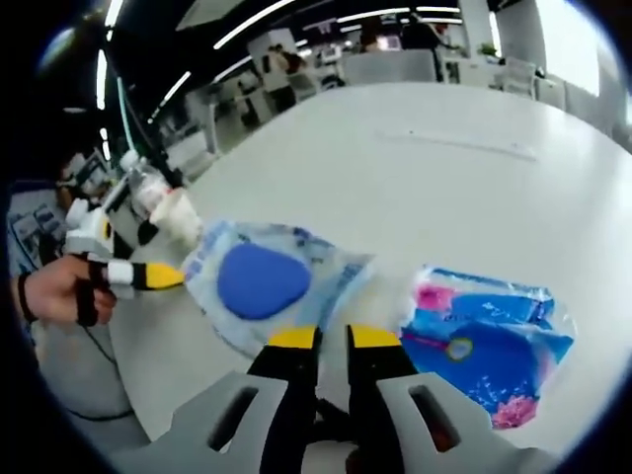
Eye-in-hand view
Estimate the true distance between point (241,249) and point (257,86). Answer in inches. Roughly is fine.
162

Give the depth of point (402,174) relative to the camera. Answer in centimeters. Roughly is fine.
25

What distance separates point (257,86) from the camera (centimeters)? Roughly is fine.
306

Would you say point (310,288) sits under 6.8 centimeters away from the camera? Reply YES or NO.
NO

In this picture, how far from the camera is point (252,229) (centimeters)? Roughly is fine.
24

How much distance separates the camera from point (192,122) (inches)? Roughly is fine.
139

